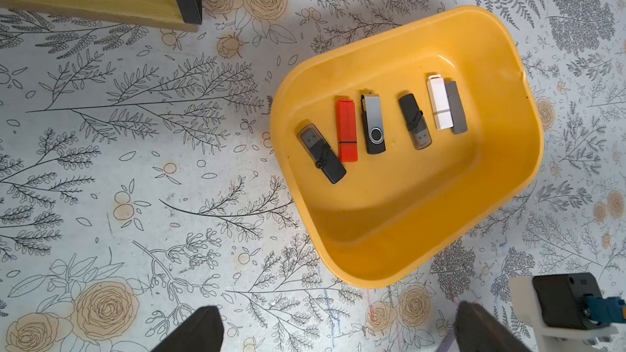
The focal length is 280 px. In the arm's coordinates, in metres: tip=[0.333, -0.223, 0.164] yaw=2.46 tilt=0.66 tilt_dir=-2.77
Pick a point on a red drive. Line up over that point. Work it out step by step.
Red drive: pixel (346, 107)
Spot straight below the gripper: (269, 238)
Offset right in the picture ~ 0.068 m
Offset up in the picture ~ 0.112 m
Picture right, in the arm's axes = (cos(yaw), sin(yaw)) = (cos(2.46), sin(2.46)) = (-0.777, 0.630)
Picture up, in the arm's axes = (-sin(yaw), cos(yaw)) = (-0.630, -0.777)
Move = offset right * picture right + offset up * picture up = 0.068 * (-0.777, 0.630) + 0.112 * (-0.630, -0.777) = (-0.123, -0.044) m
Goal = tip + move = (0.333, -0.223) + (-0.123, -0.044) = (0.210, -0.267) m
Distance to move = sqrt((-0.123)**2 + (-0.044)**2) = 0.131 m
Lined up already (within 0.02 m)? 0.131 >= 0.02, so no
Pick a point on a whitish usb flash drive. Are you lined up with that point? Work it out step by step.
Whitish usb flash drive: pixel (436, 85)
Spot straight below the gripper: (269, 238)
Offset right in the picture ~ 0.172 m
Offset up in the picture ~ 0.143 m
Picture right, in the arm's axes = (cos(yaw), sin(yaw)) = (cos(2.46), sin(2.46)) = (-0.777, 0.630)
Picture up, in the arm's axes = (-sin(yaw), cos(yaw)) = (-0.630, -0.777)
Move = offset right * picture right + offset up * picture up = 0.172 * (-0.777, 0.630) + 0.143 * (-0.630, -0.777) = (-0.224, -0.003) m
Goal = tip + move = (0.333, -0.223) + (-0.224, -0.003) = (0.109, -0.226) m
Distance to move = sqrt((-0.224)**2 + (-0.003)**2) = 0.224 m
Lined up (within 0.02 m)? 0.224 >= 0.02, so no
